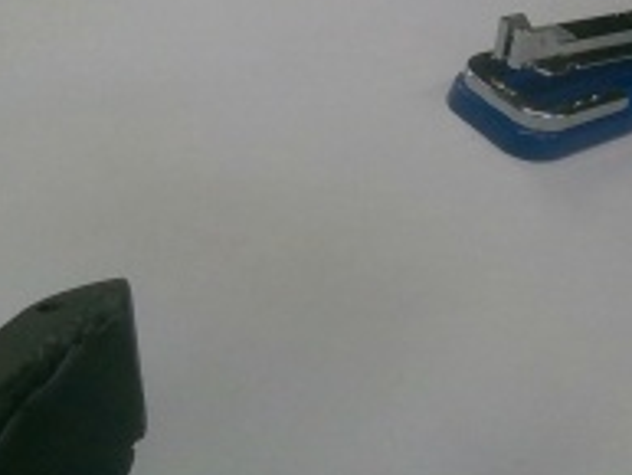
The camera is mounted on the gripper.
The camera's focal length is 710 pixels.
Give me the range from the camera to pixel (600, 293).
I'd say 20.4 centimetres.
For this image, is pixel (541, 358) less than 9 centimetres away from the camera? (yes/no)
No
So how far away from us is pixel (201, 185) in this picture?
Approximately 24.4 centimetres.
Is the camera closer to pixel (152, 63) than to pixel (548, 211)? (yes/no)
No
